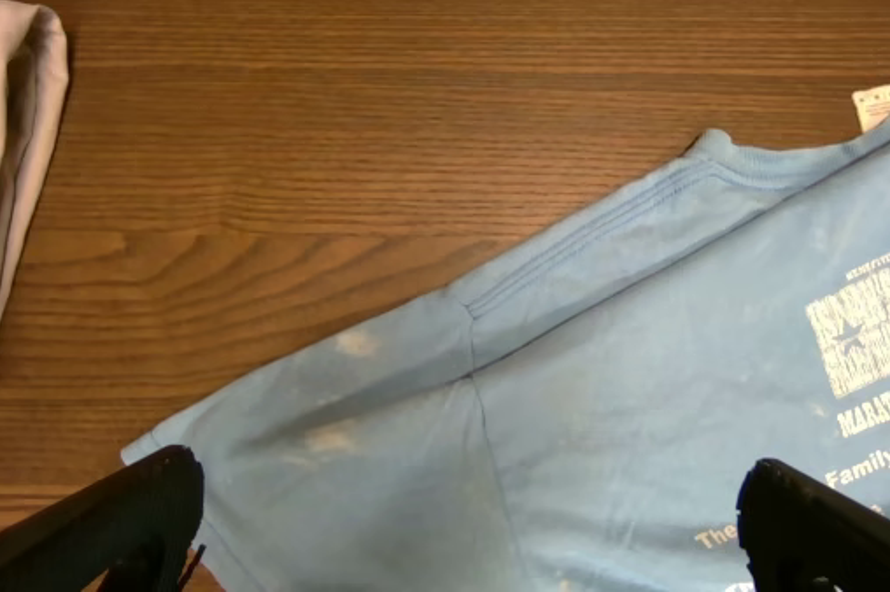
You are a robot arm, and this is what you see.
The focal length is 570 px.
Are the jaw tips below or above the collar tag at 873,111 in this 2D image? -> below
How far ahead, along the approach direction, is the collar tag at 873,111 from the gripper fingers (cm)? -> 24.9 cm
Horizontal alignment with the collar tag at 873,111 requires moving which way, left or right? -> right
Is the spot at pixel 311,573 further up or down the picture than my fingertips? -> down
